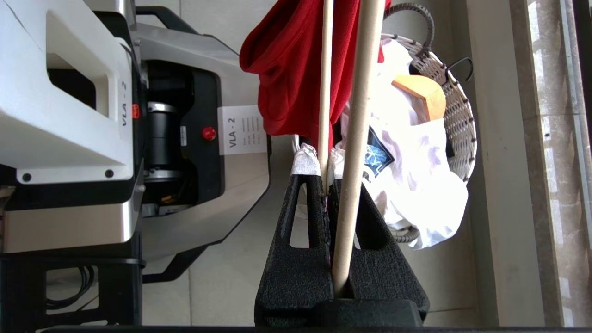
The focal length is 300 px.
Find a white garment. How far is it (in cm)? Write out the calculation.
Position in the image: (418, 192)
Opposite edges: (377, 74), (434, 244)
Span in pixels = √((434 − 377)² + (244 − 74)²) = 179 px
Actual span ≈ 33.9 cm
Depth = focal length × actual span / span in pixels = 300 × 33.9 / 179 = 56.8 cm
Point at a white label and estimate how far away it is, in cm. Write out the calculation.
Position in the image: (243, 140)
Opposite edges: (240, 106), (243, 153)
Span in pixels = √((243 − 240)² + (153 − 106)²) = 47 px
Actual span ≈ 10.1 cm
Depth = focal length × actual span / span in pixels = 300 × 10.1 / 47 = 64.5 cm
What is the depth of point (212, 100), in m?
0.639
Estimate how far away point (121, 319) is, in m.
0.378
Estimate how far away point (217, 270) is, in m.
0.836
